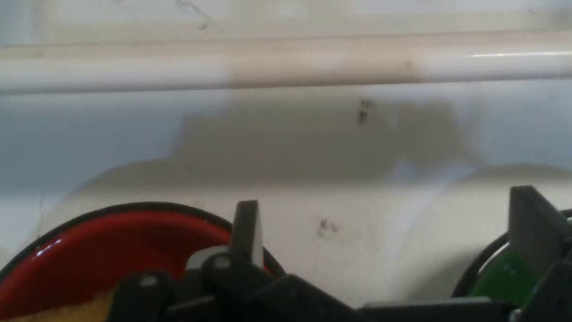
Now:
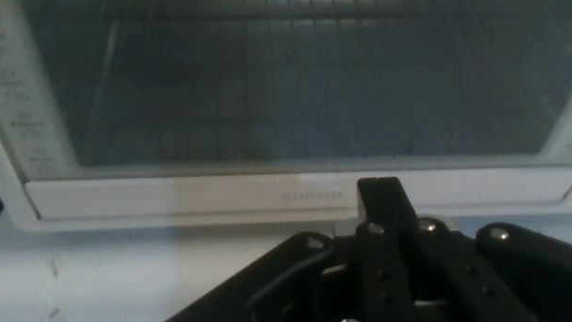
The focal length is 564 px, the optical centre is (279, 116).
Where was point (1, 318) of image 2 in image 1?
out of view
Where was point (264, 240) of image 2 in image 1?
out of view
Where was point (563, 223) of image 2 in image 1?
out of view
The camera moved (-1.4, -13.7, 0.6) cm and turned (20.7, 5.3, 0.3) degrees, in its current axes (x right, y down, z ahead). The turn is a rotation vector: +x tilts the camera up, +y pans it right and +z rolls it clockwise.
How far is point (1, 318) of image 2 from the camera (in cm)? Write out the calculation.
In image 1: out of view, so can't triangulate
Depth ≈ 39.8 cm
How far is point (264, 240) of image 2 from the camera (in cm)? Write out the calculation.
In image 1: out of view, so can't triangulate
Depth ≈ 44.9 cm
